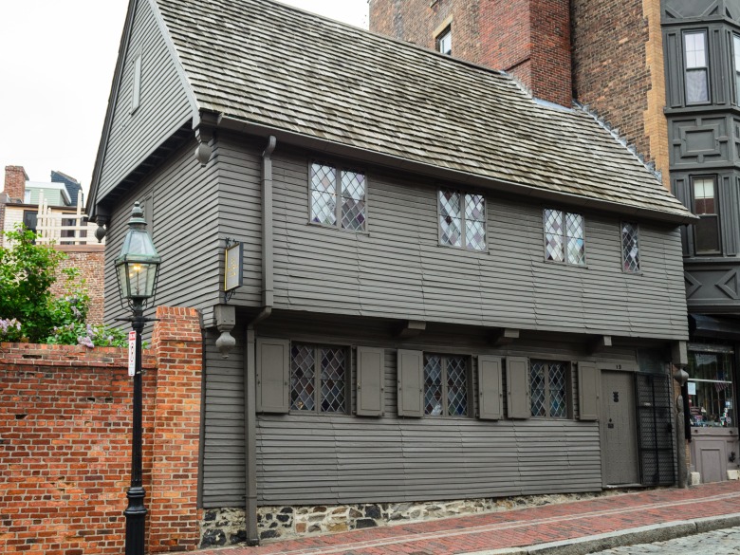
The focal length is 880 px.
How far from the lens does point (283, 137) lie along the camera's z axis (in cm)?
1239

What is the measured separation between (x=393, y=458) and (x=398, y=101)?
620 centimetres

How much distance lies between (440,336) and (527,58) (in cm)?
871

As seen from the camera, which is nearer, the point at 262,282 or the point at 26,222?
the point at 262,282

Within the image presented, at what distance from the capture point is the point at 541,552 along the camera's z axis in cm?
1055

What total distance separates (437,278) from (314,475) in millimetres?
3713

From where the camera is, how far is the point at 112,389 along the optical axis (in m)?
11.1

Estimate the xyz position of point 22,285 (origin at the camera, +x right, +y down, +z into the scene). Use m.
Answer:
(-5.13, 0.11, 13.13)

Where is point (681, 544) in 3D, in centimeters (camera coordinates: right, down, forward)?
(408, 349, 1137)

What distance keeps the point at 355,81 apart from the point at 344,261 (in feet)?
12.7

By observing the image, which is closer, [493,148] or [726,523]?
[726,523]

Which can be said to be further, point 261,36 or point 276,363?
point 261,36

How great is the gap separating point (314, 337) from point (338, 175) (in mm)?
2485

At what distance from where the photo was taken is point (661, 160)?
59.5 feet

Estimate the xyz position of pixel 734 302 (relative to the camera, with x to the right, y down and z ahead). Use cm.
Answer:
(727, 49, 1726)

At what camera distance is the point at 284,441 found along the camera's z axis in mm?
12256

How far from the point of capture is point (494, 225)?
590 inches

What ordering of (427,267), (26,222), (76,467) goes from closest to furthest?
(76,467), (427,267), (26,222)

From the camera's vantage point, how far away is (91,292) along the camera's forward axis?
25.9 metres

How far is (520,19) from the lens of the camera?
20.6m

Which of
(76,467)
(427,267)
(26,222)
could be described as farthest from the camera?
(26,222)

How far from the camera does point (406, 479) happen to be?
1336 cm

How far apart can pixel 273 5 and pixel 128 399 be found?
8.32 m
